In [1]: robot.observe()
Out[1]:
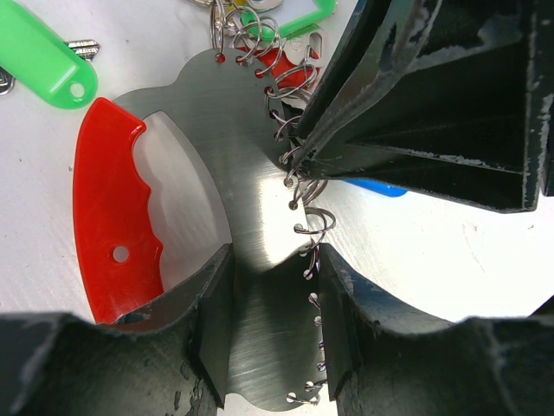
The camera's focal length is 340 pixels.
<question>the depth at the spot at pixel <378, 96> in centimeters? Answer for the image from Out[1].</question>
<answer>7.6 centimetres</answer>
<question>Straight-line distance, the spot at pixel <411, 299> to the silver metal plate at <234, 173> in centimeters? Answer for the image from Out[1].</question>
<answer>11.2 centimetres</answer>
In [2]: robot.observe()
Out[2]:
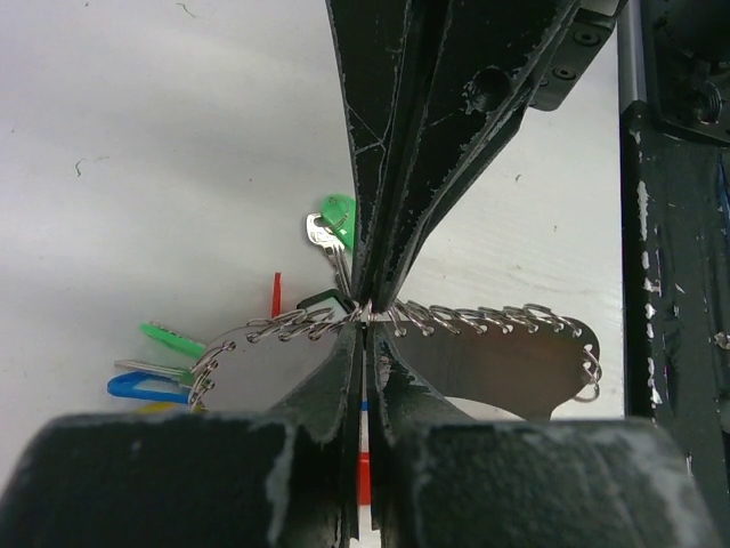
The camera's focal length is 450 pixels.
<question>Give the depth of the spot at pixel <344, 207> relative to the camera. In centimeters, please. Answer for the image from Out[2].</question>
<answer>24.6 centimetres</answer>
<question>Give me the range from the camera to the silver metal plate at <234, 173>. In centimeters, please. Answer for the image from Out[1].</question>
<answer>14.5 centimetres</answer>
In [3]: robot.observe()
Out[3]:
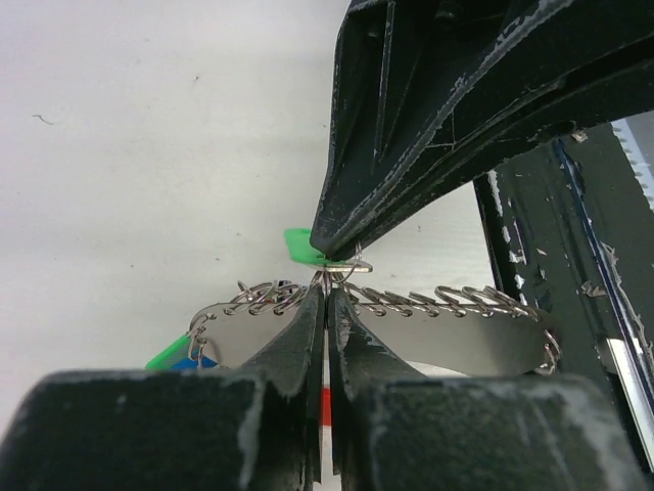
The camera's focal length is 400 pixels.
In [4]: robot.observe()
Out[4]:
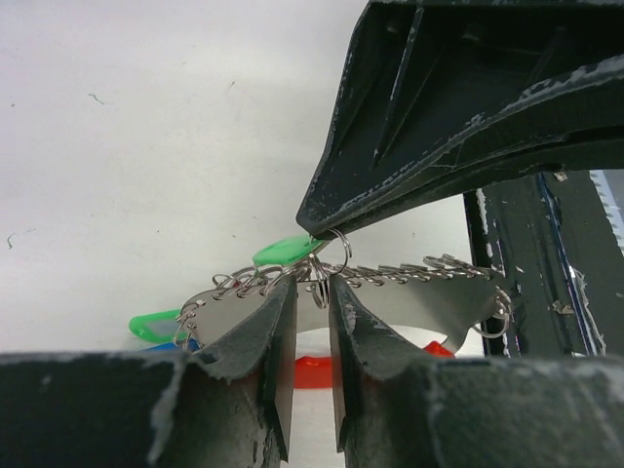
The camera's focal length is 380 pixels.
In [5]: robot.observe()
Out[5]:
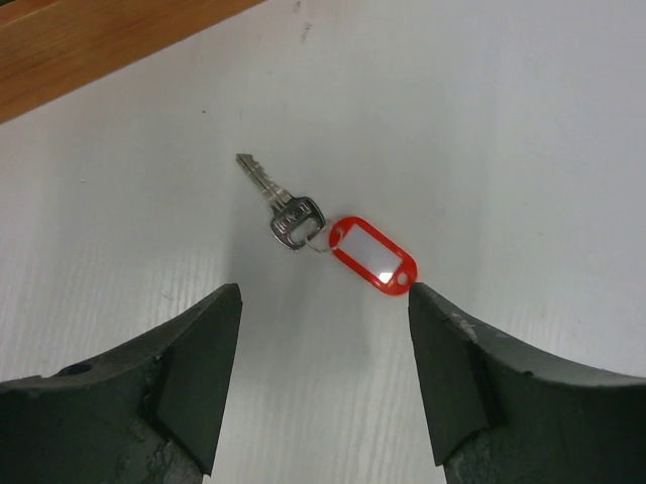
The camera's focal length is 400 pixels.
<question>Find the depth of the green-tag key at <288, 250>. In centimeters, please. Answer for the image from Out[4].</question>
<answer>14.6 centimetres</answer>
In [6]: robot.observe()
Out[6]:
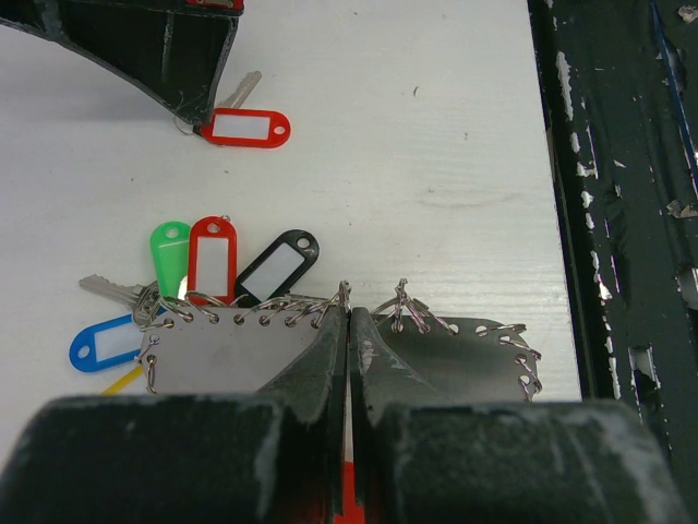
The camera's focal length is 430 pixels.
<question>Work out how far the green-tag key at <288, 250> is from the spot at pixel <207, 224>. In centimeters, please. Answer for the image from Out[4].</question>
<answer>13.2 centimetres</answer>
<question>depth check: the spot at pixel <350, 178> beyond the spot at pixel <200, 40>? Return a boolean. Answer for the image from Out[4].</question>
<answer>false</answer>
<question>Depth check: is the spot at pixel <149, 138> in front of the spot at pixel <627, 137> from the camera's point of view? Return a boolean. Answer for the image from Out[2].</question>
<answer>true</answer>
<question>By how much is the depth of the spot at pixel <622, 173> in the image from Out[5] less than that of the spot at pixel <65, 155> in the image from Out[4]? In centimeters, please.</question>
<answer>6.1 centimetres</answer>
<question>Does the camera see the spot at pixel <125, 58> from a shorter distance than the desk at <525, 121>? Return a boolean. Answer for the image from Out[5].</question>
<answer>true</answer>
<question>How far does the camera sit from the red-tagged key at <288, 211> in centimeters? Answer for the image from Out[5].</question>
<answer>18.6 centimetres</answer>
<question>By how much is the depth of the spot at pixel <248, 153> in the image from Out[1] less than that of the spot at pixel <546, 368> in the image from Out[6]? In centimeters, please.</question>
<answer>4.7 centimetres</answer>
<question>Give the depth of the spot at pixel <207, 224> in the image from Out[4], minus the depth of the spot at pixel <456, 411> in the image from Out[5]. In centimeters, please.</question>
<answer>16.7 centimetres</answer>
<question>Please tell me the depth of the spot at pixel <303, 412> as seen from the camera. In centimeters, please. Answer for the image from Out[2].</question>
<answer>7.6 centimetres</answer>
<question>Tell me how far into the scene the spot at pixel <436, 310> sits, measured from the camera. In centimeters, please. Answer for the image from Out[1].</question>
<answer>17.9 centimetres</answer>
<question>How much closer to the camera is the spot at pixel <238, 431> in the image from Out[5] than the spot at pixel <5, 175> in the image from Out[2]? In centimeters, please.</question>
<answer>4.4 centimetres</answer>
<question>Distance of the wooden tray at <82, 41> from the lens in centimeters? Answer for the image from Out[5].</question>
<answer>15.3 centimetres</answer>
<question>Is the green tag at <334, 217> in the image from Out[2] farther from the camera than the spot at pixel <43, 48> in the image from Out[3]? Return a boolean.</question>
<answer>false</answer>
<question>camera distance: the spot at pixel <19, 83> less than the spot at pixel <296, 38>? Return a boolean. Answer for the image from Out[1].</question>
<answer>true</answer>
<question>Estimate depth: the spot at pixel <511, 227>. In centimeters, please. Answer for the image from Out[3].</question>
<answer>26.8 centimetres</answer>
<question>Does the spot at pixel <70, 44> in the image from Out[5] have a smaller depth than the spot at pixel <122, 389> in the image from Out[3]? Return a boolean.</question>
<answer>false</answer>
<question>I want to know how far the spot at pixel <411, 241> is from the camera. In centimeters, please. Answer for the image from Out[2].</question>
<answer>12.0 centimetres</answer>
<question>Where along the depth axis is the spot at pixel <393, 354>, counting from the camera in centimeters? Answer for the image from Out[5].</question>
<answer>18.9 centimetres</answer>
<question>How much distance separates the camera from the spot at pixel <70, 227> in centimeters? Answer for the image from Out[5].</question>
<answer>17.3 centimetres</answer>
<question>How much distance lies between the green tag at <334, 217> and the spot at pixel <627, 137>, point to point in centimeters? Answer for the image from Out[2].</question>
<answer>22.4 centimetres</answer>
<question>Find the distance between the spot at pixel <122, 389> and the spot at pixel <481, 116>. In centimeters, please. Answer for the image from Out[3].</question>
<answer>9.4 centimetres</answer>
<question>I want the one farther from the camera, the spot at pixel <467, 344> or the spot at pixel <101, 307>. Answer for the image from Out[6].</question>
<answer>the spot at pixel <101, 307></answer>
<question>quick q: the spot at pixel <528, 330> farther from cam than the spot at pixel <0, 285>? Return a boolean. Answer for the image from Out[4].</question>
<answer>true</answer>
